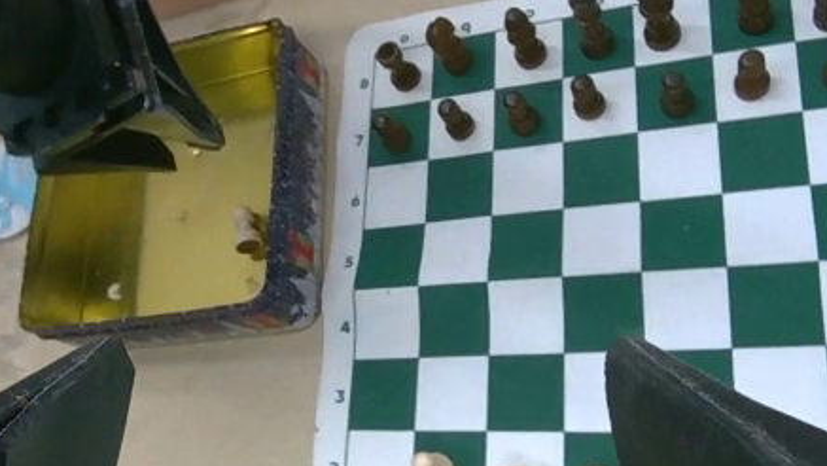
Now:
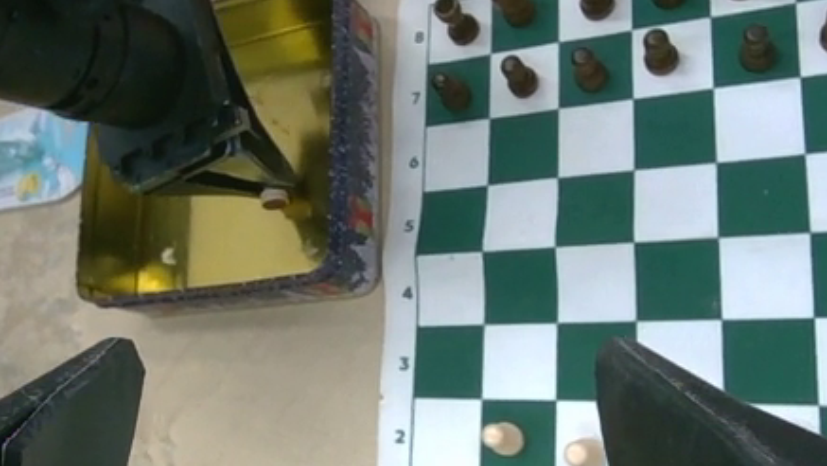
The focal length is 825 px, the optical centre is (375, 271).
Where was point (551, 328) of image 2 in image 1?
[483, 360]
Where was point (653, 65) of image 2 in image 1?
[581, 109]
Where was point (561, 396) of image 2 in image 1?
[491, 427]
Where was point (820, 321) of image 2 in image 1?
[737, 351]
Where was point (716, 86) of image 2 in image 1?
[639, 130]
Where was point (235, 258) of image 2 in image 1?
[179, 293]
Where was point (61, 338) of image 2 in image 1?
[3, 373]
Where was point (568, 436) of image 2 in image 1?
out of view
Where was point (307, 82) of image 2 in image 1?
[258, 126]
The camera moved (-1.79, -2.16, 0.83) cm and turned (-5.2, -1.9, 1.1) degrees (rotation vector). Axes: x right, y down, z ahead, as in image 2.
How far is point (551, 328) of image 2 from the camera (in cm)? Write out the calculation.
Same point in image 1: (483, 360)
Lens distortion: small
Without the rotation = (483, 360) rotated by (5.2, 1.9, -1.1) degrees = (511, 283)
Disparity in y = 283 - 328 = -45 px
Pixels from centre = 283 - 271 = 12 px
Depth = (focal length * move down - pixels from centre * move ahead) / disparity = (825 * (-2.16) - 12 * 0.83) / (-45) = (-1782 - 9.96) / (-45) = -1791.96 / (-45) = 39.8 cm
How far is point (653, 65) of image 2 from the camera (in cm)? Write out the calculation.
Same point in image 1: (581, 109)
Lens distortion: small
Without the rotation = (581, 109) rotated by (5.2, 1.9, -1.1) degrees = (611, 23)
Disparity in x = 611 - 653 = -42 px
Pixels from centre = 611 - 375 = 236 px
Depth = (focal length * move right - pixels from centre * move ahead) / disparity = (825 * (-1.79) - 236 * 0.83) / (-42) = (-1476.75 - 195.88) / (-42) = -1672.63 / (-42) = 39.8 cm
